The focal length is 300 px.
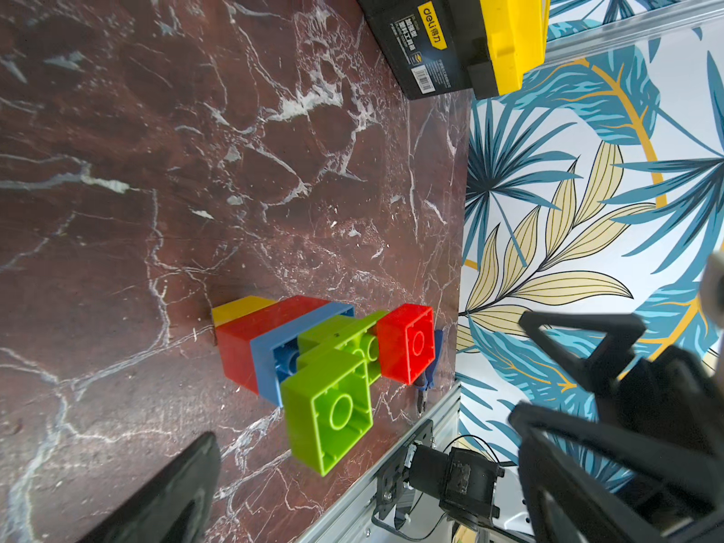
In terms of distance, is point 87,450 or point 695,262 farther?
point 695,262

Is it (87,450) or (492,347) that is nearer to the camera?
(87,450)

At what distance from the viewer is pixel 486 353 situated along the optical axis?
76.1 centimetres

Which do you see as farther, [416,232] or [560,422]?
[416,232]

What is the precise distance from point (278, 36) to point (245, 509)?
37.9cm

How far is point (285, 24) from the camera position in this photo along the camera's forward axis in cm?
26.7

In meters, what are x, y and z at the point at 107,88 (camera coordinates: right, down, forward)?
(-0.140, -0.095, 0.172)

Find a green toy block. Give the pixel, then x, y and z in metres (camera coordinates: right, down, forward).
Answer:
(311, 357), at (-0.023, 0.037, 0.141)

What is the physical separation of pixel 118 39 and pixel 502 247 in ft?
2.451

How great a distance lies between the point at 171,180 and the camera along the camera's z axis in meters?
0.200

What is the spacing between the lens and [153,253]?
0.639 feet

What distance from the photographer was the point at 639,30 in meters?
0.580

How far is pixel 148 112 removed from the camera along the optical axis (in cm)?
18.8

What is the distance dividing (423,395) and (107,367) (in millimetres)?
492

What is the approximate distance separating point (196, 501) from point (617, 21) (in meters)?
0.915

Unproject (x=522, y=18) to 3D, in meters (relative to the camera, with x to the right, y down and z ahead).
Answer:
(0.165, -0.244, 0.307)

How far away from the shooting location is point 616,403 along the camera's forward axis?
215mm

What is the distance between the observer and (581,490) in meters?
0.067
